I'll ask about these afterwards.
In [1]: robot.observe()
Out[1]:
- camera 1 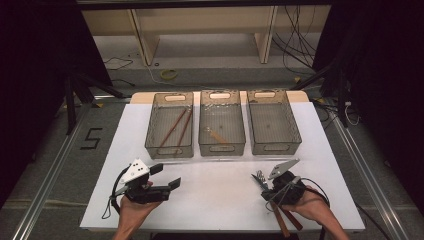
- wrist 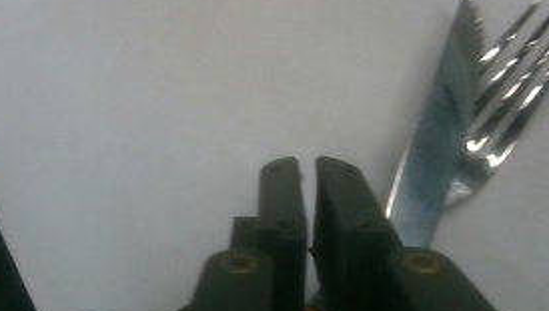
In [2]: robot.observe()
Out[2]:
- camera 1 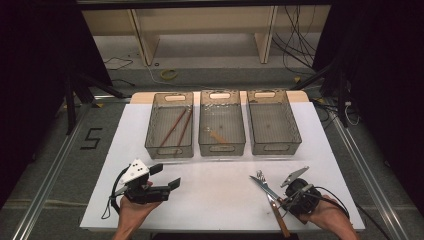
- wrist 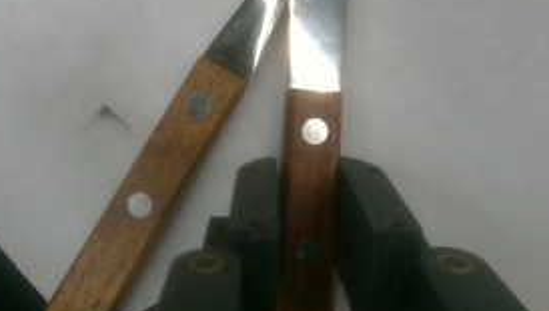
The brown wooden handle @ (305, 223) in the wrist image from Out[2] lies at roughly 89 mm from the camera.
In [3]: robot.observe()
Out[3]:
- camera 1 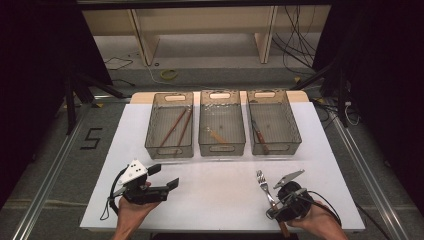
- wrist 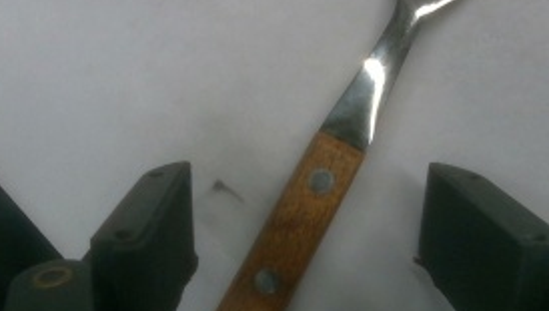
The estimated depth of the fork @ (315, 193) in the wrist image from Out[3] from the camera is 105 mm.
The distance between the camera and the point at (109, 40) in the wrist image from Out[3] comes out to 126 mm.
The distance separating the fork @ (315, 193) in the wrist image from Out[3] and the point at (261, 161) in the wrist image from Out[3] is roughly 21 mm.
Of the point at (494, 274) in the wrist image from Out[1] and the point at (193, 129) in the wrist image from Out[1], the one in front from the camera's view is the point at (494, 274) in the wrist image from Out[1].
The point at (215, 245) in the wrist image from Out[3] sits 118 mm from the camera.
